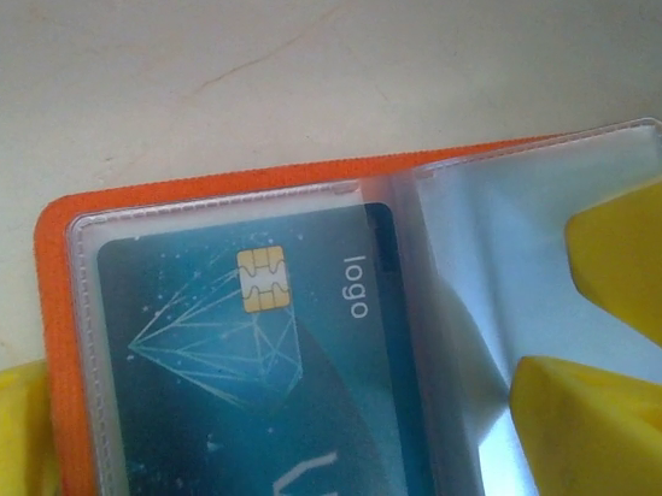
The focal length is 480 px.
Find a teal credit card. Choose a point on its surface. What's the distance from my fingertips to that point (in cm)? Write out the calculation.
Where the fingertips would meet: at (291, 382), depth ~ 9.4 cm
Teal credit card: at (261, 346), depth ~ 8.5 cm
Forward = object depth - fingertip depth = 8.5 - 9.4 = -0.9 cm
Right of the fingertips ~ -0.6 cm
Down from the fingertips ~ -1.0 cm
Total distance = sqrt(forward**2 + right**2 + down**2) = sqrt((-0.9)**2 + (-0.6)**2 + (-1.0)**2) = 1.5 cm
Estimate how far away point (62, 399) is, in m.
0.085
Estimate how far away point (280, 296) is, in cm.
8.7
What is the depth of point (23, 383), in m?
0.079
